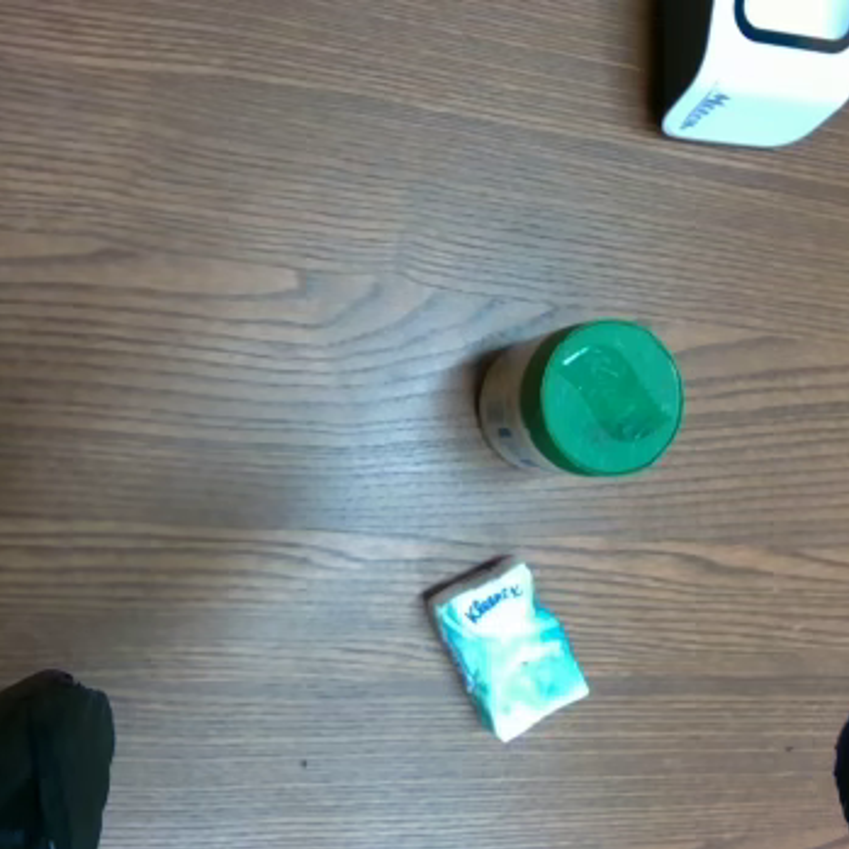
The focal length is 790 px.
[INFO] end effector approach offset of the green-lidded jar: 22.7 centimeters.
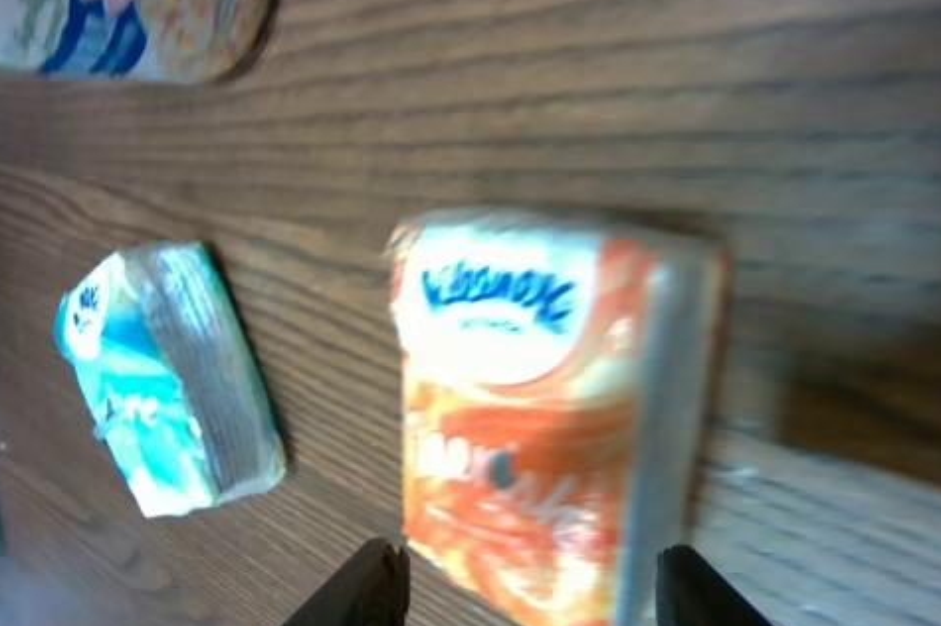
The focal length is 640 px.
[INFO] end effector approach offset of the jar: 7.9 centimeters.
